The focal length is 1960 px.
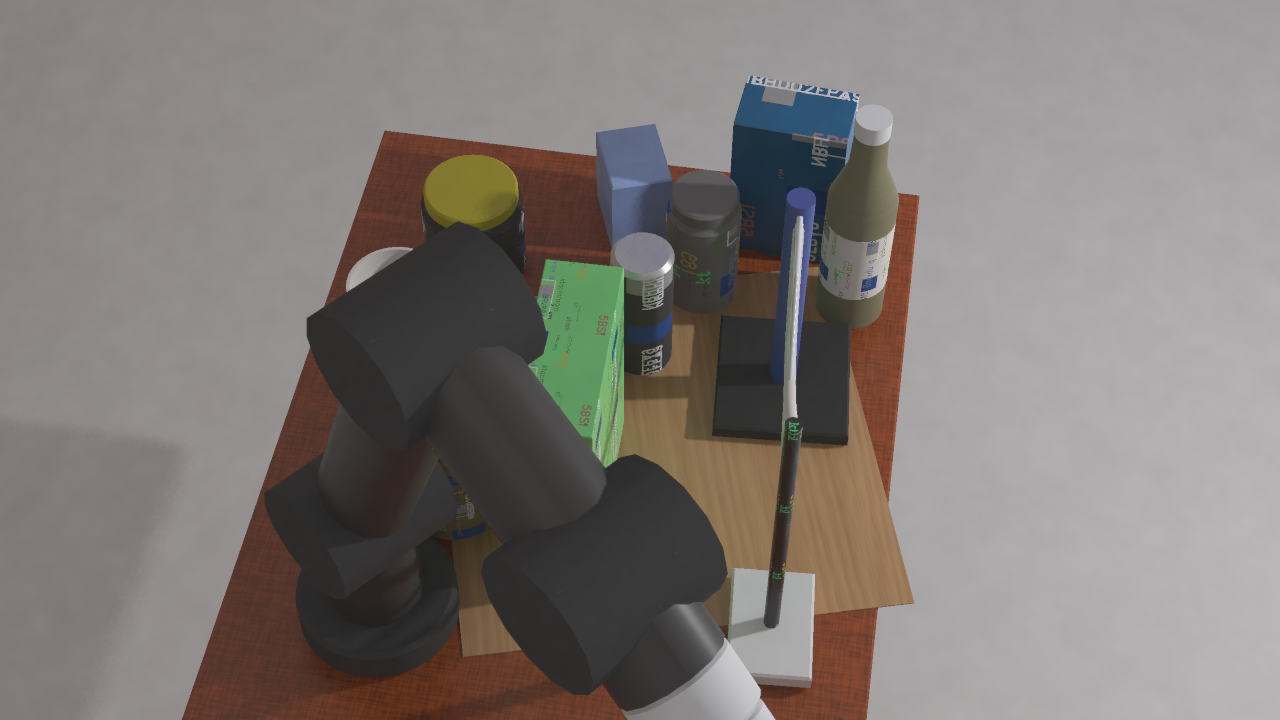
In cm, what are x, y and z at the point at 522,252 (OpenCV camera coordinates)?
(-10.5, -9.6, 175.0)

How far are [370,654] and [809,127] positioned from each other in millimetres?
578

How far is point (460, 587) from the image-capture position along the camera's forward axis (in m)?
1.569

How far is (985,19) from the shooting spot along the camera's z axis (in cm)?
300.5

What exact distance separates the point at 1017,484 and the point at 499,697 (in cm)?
112.4

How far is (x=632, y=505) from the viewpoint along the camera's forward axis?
3.608ft

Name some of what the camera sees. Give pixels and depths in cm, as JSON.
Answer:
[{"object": "jar", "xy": [704, 240], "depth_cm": 166.5}, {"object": "can", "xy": [646, 301], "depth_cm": 162.1}]

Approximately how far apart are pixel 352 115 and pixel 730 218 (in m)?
1.325

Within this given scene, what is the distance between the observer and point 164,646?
2311 mm

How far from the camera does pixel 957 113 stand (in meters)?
2.877

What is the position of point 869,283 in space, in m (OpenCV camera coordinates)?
(0.198, -0.066, 1.692)

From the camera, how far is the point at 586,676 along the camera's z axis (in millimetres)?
1086

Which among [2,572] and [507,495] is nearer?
[507,495]

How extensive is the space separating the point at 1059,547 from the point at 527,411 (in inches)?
56.28

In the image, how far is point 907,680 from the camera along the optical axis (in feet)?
7.511

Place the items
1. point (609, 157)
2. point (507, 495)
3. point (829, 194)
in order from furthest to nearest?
point (609, 157)
point (829, 194)
point (507, 495)

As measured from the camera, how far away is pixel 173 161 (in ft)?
9.204

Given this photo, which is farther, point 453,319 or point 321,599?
point 321,599
